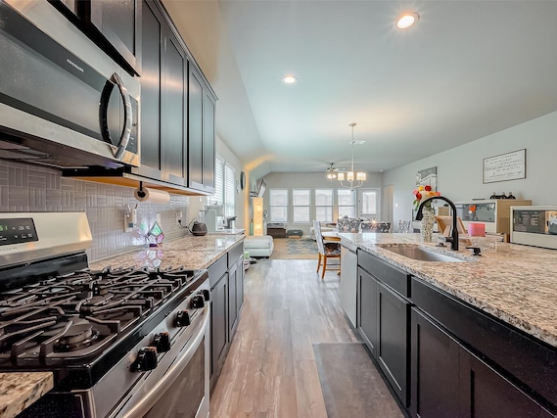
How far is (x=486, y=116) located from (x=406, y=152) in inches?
111

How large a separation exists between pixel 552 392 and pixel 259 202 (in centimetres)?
822

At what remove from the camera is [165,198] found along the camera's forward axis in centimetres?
188

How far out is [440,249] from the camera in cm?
183

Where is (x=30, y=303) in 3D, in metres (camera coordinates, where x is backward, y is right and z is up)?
(-0.79, -0.71, -0.27)

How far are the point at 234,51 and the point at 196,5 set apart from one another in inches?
25.5

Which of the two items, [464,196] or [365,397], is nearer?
[365,397]

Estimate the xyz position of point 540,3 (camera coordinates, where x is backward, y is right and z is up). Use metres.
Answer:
(-1.75, 1.77, 1.38)

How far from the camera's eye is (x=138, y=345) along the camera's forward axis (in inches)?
27.7

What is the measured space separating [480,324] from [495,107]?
397cm

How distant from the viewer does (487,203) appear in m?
4.19

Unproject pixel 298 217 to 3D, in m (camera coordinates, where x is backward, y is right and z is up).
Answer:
(-11.25, 0.85, -0.37)

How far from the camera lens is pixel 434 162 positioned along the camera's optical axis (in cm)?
698

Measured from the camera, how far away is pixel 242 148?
19.2 ft

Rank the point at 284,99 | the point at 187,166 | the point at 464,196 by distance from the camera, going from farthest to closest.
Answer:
the point at 464,196 → the point at 284,99 → the point at 187,166

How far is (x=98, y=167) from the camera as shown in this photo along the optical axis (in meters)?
1.22

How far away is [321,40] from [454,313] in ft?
7.23

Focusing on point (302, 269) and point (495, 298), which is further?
point (302, 269)

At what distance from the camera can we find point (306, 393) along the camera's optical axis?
5.70 ft

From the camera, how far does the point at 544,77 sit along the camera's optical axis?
2750 millimetres

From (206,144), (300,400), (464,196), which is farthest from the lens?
(464,196)

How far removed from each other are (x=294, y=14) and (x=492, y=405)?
7.76 ft

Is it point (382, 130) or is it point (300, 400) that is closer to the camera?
point (300, 400)
